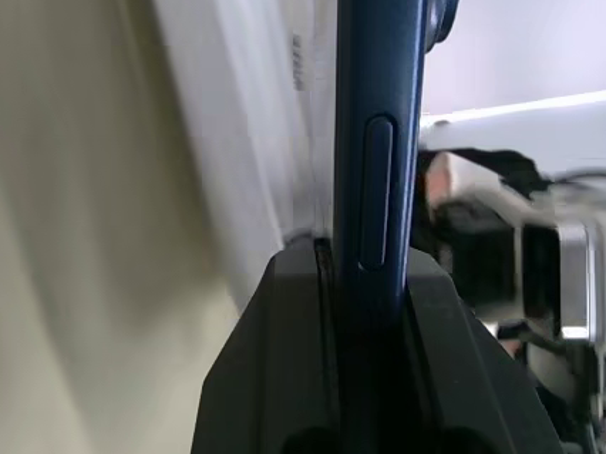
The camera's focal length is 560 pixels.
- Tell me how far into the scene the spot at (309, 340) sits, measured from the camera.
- 2.6 inches
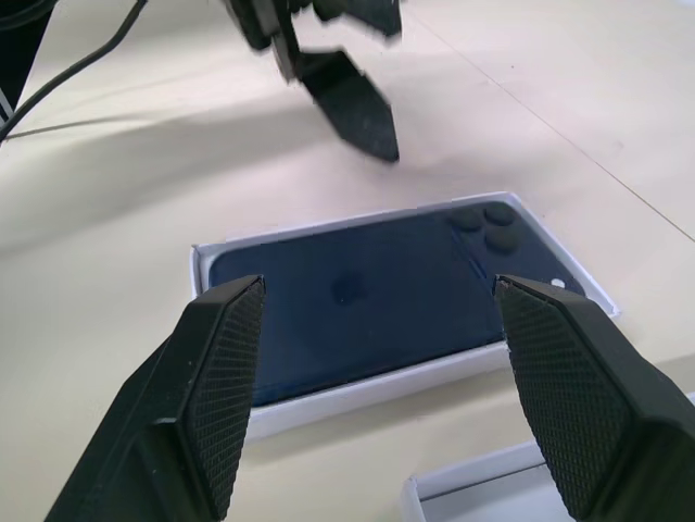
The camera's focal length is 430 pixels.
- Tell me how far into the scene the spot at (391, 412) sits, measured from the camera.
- 6.1 inches
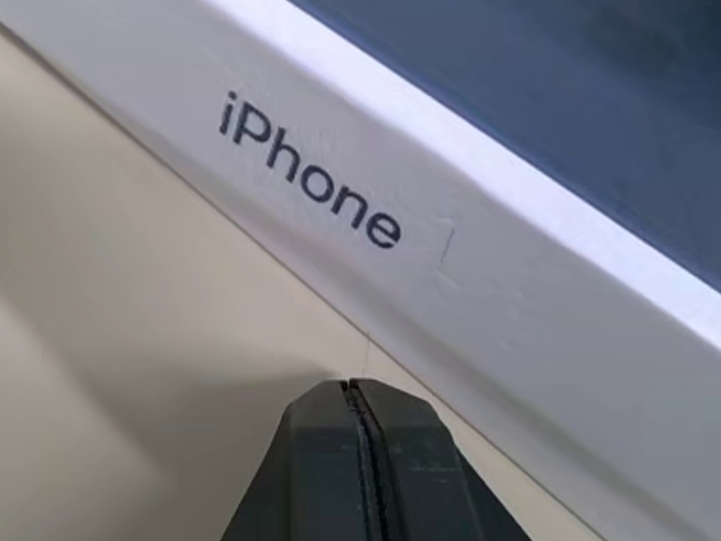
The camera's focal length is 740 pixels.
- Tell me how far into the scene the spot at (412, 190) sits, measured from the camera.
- 3.4 inches
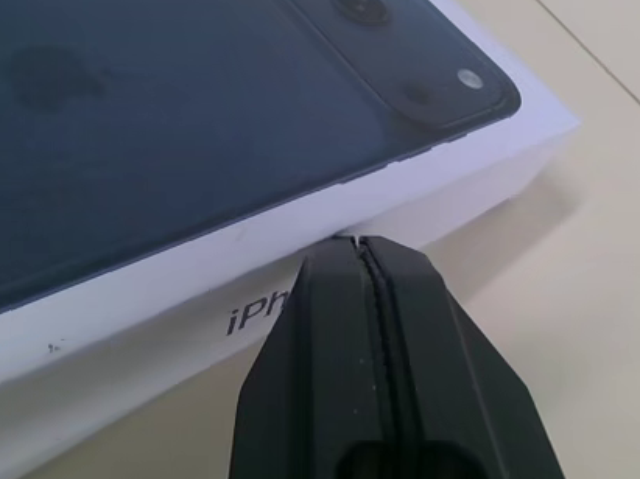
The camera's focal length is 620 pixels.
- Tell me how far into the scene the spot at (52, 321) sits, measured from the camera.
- 2.9 inches
